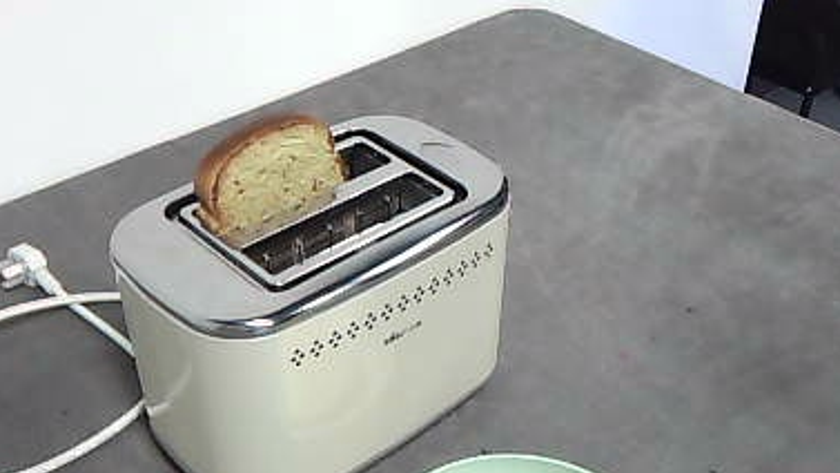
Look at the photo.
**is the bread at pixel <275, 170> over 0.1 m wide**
No

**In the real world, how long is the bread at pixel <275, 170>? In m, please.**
About 0.095 m

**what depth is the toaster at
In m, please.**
About 0.580 m

